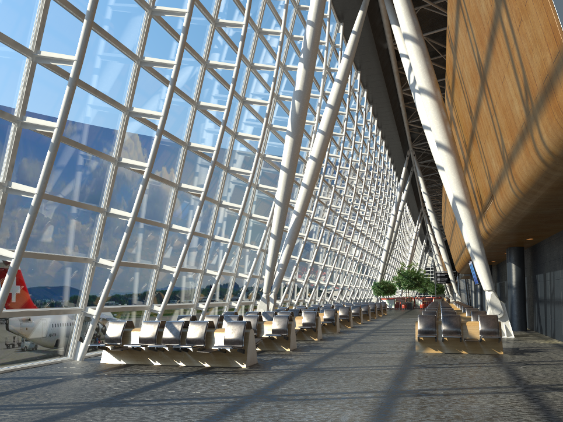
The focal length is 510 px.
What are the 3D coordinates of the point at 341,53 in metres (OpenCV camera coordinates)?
(2.78, -7.20, 24.71)

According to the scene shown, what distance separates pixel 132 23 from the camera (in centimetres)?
1126

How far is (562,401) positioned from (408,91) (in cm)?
3643

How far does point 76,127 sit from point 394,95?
91.4ft

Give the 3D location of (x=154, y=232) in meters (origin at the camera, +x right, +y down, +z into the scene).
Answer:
(-3.28, 0.56, 13.38)

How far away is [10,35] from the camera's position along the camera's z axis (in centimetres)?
852

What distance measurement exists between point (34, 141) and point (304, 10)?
13.1 meters

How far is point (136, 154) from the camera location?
12.1 meters

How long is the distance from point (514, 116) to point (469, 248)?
9.76 meters

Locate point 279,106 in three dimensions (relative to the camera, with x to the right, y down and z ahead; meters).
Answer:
(-0.09, -3.92, 20.01)

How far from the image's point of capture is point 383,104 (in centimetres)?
3532

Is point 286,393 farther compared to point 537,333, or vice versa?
point 537,333

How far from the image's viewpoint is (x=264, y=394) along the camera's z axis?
682 cm

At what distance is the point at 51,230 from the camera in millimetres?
9940

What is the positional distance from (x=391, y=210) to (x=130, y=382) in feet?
171

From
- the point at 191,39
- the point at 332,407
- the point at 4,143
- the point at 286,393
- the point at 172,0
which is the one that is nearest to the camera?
the point at 332,407

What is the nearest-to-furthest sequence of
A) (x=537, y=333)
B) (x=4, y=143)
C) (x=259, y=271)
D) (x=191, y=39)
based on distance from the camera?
(x=4, y=143)
(x=191, y=39)
(x=537, y=333)
(x=259, y=271)

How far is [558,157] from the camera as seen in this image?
6.92 m

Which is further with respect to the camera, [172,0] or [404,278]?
[404,278]

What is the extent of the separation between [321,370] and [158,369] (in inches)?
121

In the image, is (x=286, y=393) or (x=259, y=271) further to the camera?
(x=259, y=271)

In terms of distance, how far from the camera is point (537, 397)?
21.0ft

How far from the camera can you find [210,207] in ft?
53.0
